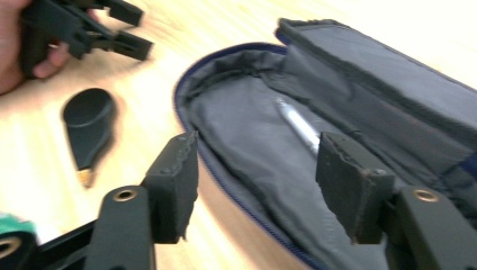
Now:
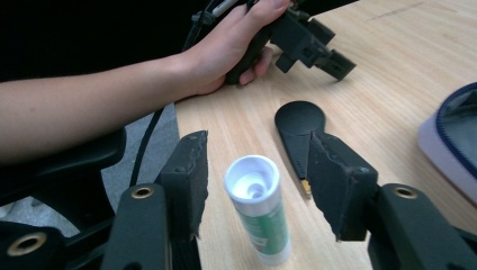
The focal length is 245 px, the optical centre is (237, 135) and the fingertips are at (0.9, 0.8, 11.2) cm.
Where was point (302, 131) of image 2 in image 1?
[87, 121]
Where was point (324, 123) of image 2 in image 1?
[110, 108]
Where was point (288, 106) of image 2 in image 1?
[78, 96]
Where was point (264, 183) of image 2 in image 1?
out of view
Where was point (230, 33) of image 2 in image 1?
out of view
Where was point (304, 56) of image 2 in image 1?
[77, 42]
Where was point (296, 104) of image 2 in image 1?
[85, 93]
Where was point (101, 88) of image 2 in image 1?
out of view
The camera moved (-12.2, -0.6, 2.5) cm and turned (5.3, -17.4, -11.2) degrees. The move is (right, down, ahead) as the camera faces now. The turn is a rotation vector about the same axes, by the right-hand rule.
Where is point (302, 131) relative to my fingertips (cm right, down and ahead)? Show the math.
Same point in image 1: (87, 121)
Lens distortion: small
With the camera's turn undone = (87, 121) rotated by (-5.3, 17.4, 11.2) degrees = (178, 125)
Disparity in x = 178 - 302 = -124 px
Pixels from centre = 178 - 237 = -59 px
Depth = (focal length · move right - pixels from centre · move ahead) / disparity = (245 · (-12.2) - (-59) · 2.5) / (-124) = (-2989 - (-147.5)) / (-124) = -2841.5 / (-124) = 22.9 cm
Right of the camera = (x - centre x) · depth / focal length = (302 - 237) · 22.9 / 245 = 6.1 cm
Down from the camera = (y - centre y) · depth / focal length = (131 - 135) · 22.9 / 245 = -0.4 cm
From the fingertips = (right, down, depth) - fingertips = (6.1, -0.4, 22.9) - (0.9, 0.8, 11.2) = (5.2, -1.2, 11.7) cm
Is that point where the fingertips would close? no
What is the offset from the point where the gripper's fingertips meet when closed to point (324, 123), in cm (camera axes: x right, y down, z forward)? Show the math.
Same point in image 1: (110, 108)
Lens distortion: small
With the camera's turn undone = (110, 108) rotated by (-5.3, 17.4, 11.2) degrees = (199, 117)
Disparity in x = 199 - 324 = -125 px
Pixels from centre = 199 - 237 = -38 px
Depth = (focal length · move right - pixels from centre · move ahead) / disparity = (245 · (-12.2) - (-38) · 2.5) / (-125) = (-2989 - (-95)) / (-125) = -2894 / (-125) = 23.2 cm
Right of the camera = (x - centre x) · depth / focal length = (324 - 237) · 23.2 / 245 = 8.2 cm
Down from the camera = (y - centre y) · depth / focal length = (123 - 135) · 23.2 / 245 = -1.1 cm
From the fingertips = (right, down, depth) - fingertips = (8.2, -1.1, 23.2) - (0.9, 0.8, 11.2) = (7.3, -1.9, 12.0) cm
Is that point where the fingertips would close? no
